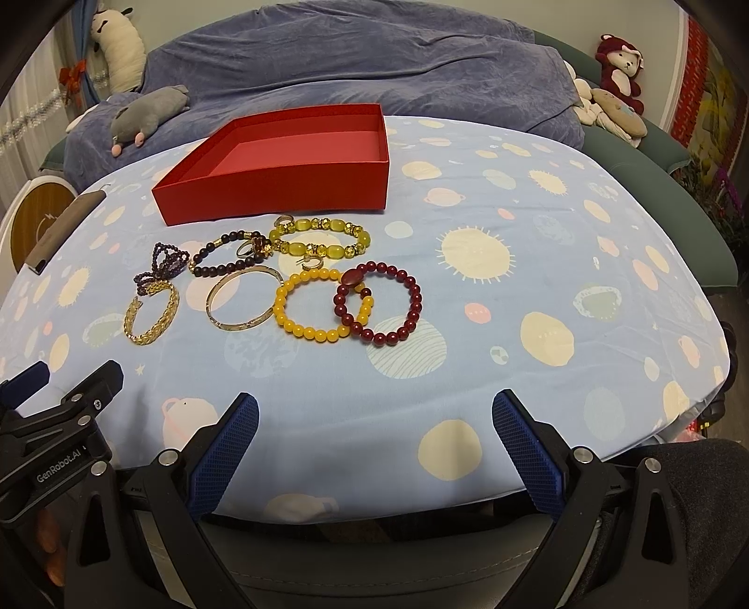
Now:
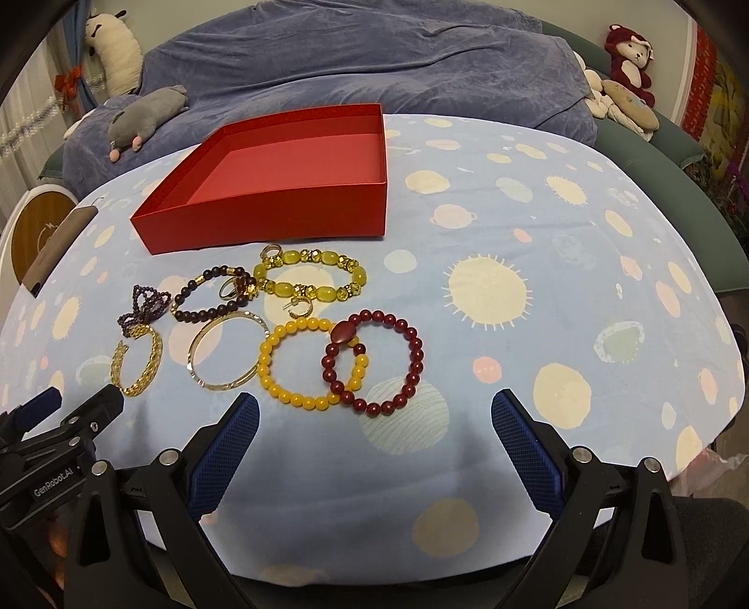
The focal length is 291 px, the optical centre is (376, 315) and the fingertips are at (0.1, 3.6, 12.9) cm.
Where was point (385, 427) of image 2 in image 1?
[390, 356]
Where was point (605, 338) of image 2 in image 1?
[583, 297]
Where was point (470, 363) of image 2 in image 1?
[462, 307]
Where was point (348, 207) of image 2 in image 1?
[354, 182]
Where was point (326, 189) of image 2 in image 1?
[335, 165]
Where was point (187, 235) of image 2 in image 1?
[205, 206]
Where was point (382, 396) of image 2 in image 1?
[387, 329]
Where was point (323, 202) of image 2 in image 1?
[333, 177]
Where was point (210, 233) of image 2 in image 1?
[227, 205]
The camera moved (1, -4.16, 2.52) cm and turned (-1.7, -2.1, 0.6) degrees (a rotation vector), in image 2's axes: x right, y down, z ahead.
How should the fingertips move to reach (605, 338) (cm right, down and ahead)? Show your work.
Match in image 1: (583, 297)
Lens distortion: too large to triangulate
Depth ≈ 17.5 cm
Right of the camera ≈ 17.9 cm
Down from the camera ≈ 1.8 cm
Offset = (right, down, depth) - fingertips = (17.9, 1.8, 17.5) - (0.1, 3.6, 12.9) = (17.8, -1.8, 4.6) cm
Is that point where the fingertips would close? no
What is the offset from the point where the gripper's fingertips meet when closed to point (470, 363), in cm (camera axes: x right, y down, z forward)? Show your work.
Match in image 1: (462, 307)
Lens distortion: small
Without the rotation = (462, 307) rotated by (1.7, 2.1, -0.6) degrees = (474, 297)
Disparity in y = 297 - 363 = -66 px
Pixels from centre = 297 - 315 = -18 px
Depth = (focal length * move down - pixels from centre * move ahead) / disparity = (291 * (-4.16) - (-18) * 2.52) / (-66) = (-1210.56 - (-45.36)) / (-66) = -1165.2 / (-66) = 17.7 cm
Right of the camera ≈ 6.0 cm
Down from the camera ≈ 3.1 cm
Offset = (right, down, depth) - fingertips = (6.0, 3.1, 17.7) - (0.1, 3.6, 12.9) = (5.9, -0.5, 4.8) cm
Is that point where the fingertips would close? no
